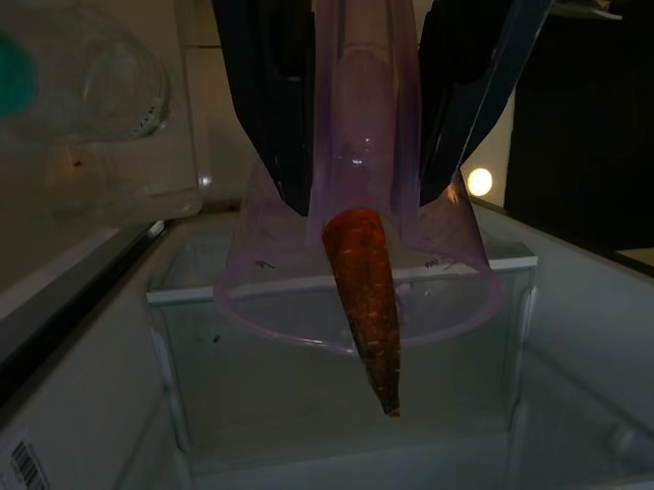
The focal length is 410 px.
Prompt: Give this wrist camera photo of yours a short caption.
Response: Carrot and purple-tinted plastic held over a pale bin

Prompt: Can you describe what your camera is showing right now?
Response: Dark gripper fingers hold a clear purple-tinted plastic piece with an orange carrot in front of it, above a pale open bin or drawer in dim light, with a clear container at the upper left.

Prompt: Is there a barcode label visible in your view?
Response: Yes, part of a barcode label is visible in the bottom left corner.

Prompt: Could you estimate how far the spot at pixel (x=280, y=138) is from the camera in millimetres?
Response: 77 millimeters.

